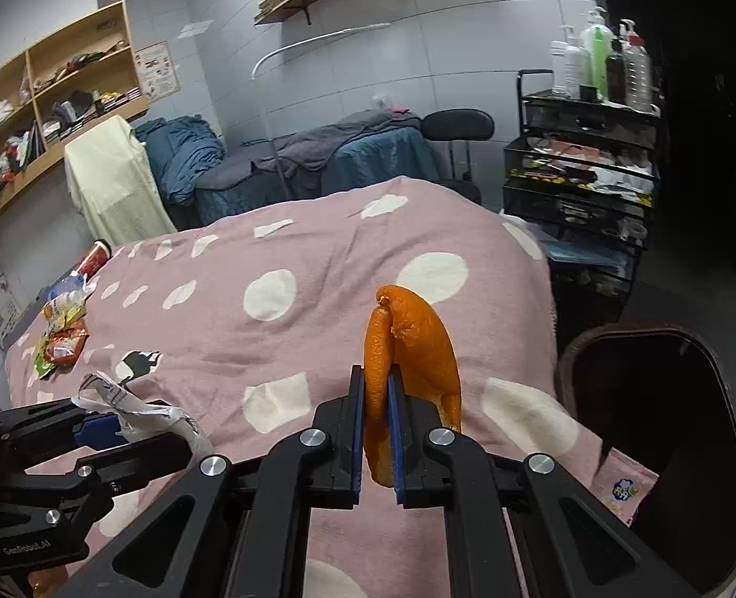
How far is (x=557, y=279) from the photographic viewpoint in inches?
24.30

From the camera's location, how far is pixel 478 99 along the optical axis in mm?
1053

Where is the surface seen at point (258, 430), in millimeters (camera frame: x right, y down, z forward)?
(-85, 101, 224)

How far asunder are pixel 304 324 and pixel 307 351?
1.47 inches

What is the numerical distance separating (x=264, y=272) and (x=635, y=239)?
641 mm

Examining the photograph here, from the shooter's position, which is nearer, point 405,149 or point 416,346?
point 416,346

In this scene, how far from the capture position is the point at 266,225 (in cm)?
51.7

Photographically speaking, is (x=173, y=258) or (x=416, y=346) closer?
(x=416, y=346)

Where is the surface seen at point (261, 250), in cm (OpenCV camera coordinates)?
(-15.3, -7.0, 44.4)

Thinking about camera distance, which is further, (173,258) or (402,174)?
(402,174)

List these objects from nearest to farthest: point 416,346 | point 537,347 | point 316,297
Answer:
point 416,346 < point 537,347 < point 316,297

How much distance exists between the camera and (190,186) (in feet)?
5.417

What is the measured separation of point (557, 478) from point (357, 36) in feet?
5.669

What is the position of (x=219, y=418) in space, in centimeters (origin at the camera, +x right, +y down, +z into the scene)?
(-12.1, 9.7, 22.8)

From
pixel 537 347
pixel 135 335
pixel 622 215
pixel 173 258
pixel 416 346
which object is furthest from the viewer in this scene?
pixel 173 258

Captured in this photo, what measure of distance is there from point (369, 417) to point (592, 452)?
152 mm

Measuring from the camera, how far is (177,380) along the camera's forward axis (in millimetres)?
255

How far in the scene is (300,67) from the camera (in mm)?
1520

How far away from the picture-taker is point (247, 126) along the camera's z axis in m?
2.231

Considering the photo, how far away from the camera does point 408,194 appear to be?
433mm

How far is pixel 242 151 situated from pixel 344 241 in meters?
1.989

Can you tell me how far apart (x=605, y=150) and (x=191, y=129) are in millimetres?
2668

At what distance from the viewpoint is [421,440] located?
81mm
